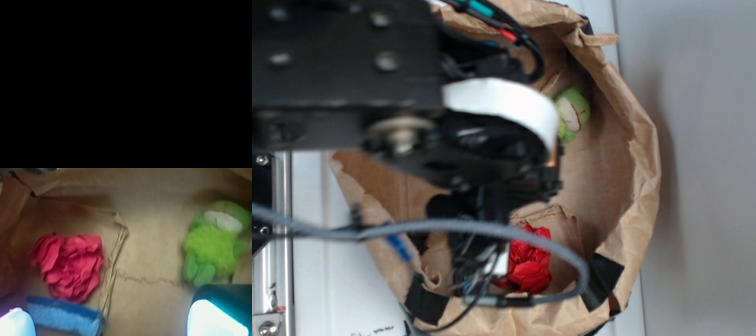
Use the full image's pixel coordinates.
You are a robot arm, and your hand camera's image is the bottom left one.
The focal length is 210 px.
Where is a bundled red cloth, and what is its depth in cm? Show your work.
Position in the image: (69, 264)
Edge pixels: (64, 300), (67, 236)
Apparent span = sqrt((67 - 64)^2 + (300 - 236)^2) = 64 px
Actual span: about 4.9 cm
Distance = focal length * actual span / apparent span = 210 * 4.9 / 64 = 16.1 cm
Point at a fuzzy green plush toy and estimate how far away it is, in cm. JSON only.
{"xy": [213, 244], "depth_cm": 15.9}
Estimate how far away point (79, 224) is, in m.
0.200
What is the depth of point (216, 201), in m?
0.178
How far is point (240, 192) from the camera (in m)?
0.172
